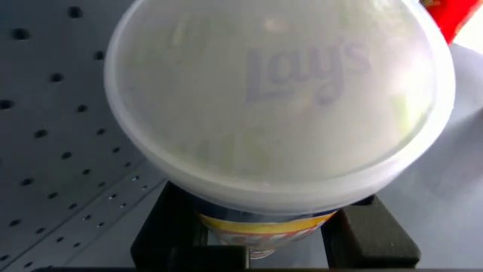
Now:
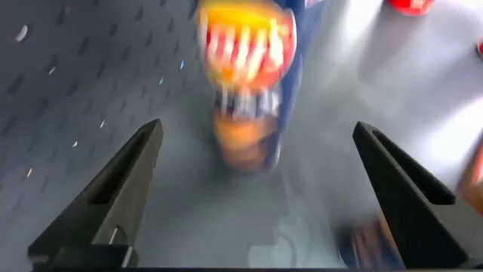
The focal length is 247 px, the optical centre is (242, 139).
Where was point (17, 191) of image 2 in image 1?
out of view
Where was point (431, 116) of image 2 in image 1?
[458, 202]
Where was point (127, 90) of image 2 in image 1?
[119, 182]
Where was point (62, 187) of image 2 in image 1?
out of view
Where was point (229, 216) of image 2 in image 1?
out of view
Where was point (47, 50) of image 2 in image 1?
[25, 165]
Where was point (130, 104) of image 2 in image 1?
[123, 195]
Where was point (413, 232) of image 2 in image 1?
on the gripper
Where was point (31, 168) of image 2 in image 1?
out of view
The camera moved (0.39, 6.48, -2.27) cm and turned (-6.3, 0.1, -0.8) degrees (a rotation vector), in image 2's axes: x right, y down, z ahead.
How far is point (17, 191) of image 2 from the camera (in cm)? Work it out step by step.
Match in image 1: out of view, so can't triangulate
Depth by eye ≈ 22.6 cm
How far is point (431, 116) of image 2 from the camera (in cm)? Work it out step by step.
Match in image 1: (458, 202)
Lens distortion: small
Without the rotation = (458, 202) rotated by (6.3, -0.1, 0.8) degrees = (452, 177)
Shift in y = 177 - 116 = 61 px
Pixels from centre = 177 - 139 = 38 px
Depth = (focal length * move down - pixels from centre * move ahead) / shift = (247 * 6.48 - 38 * (-2.27)) / 61 = (1600.56 - (-86.26)) / 61 = 1686.82 / 61 = 27.7 cm
